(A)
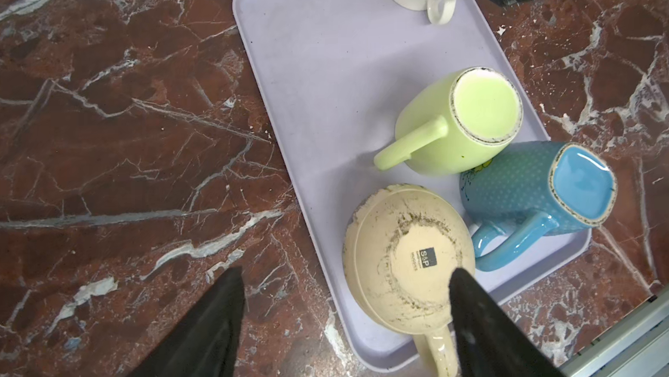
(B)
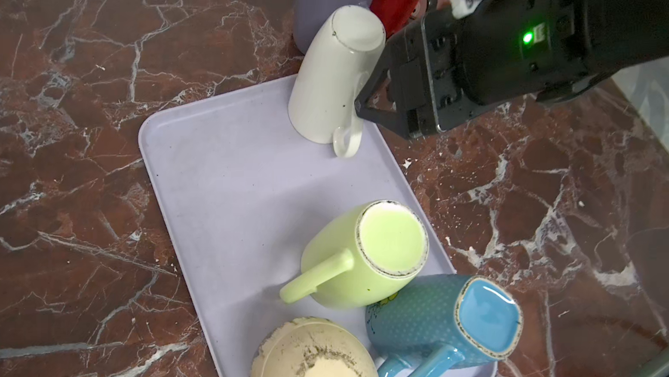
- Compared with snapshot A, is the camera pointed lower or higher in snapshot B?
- Higher.
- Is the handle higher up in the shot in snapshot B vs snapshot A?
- No.
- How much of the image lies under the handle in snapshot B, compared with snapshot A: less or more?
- Less.
